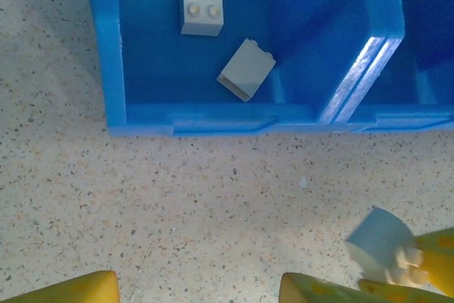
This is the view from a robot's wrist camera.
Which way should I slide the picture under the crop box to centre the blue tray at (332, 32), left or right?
left
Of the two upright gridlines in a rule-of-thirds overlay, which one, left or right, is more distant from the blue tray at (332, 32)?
left
